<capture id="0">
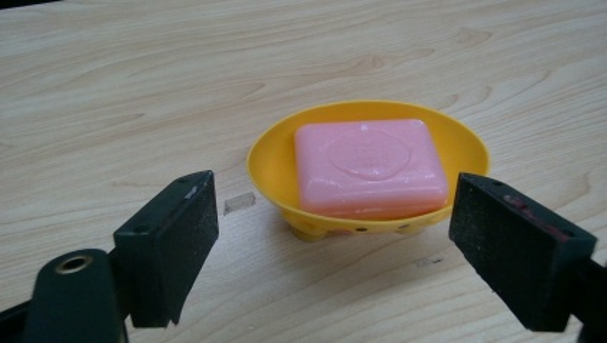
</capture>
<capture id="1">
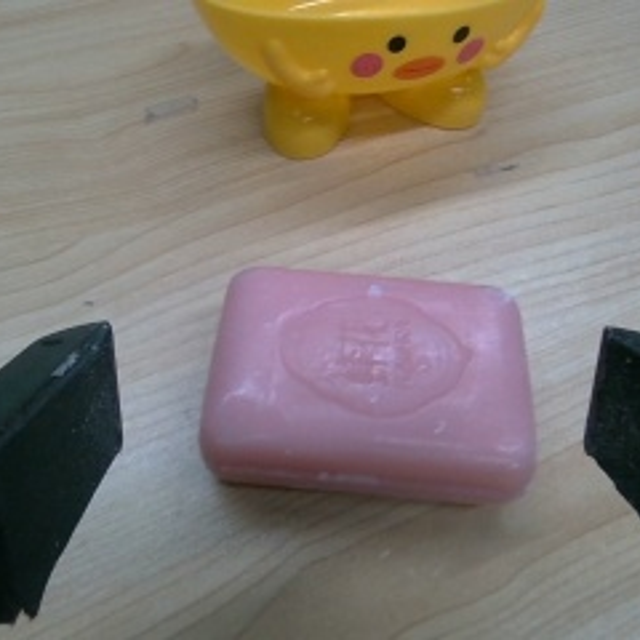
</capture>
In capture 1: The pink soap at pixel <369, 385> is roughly 0.053 metres across.
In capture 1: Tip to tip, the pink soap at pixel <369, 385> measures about 0.074 metres.
